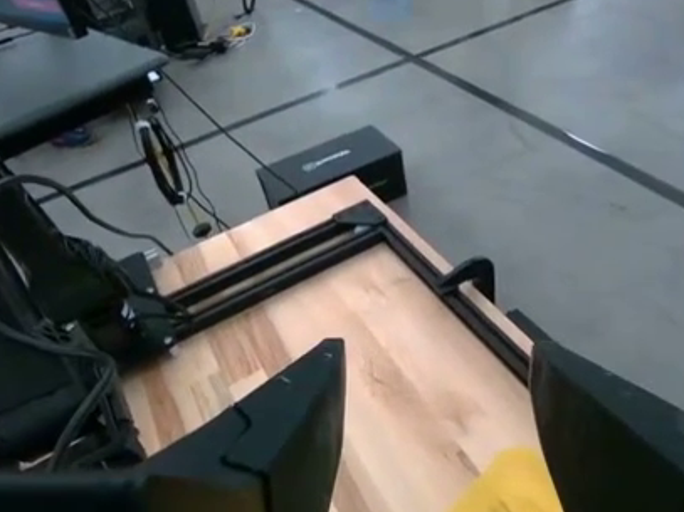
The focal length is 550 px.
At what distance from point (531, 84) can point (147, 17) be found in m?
2.653

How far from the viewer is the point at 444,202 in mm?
2235

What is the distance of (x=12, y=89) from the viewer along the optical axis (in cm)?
108.8

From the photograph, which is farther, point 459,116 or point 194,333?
point 459,116

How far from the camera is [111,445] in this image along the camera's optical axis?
15.96 inches

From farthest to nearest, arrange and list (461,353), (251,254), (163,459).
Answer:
(251,254)
(461,353)
(163,459)

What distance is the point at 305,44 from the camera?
3.798 meters

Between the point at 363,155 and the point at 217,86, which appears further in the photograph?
the point at 217,86

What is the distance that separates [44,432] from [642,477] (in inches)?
16.25

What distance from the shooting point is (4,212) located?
0.512 metres

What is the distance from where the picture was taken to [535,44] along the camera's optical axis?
3.184m

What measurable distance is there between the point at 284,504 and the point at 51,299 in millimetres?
615

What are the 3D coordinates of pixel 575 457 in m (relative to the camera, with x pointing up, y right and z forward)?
(-0.031, 0.036, 0.080)

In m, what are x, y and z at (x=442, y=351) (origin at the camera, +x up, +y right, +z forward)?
(-0.109, 0.115, 0.611)

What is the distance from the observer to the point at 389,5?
4.144 m

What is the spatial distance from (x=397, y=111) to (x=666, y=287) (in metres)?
1.664

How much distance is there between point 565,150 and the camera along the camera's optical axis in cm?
234.3

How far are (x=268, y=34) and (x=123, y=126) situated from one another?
54.11 inches

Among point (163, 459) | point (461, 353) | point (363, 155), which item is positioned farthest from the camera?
point (363, 155)

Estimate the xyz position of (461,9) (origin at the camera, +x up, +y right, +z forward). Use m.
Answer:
(1.743, 0.848, 3.823)

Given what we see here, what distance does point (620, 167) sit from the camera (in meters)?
2.176

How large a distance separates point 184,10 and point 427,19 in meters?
1.690

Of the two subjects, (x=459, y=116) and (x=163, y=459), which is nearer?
(x=163, y=459)
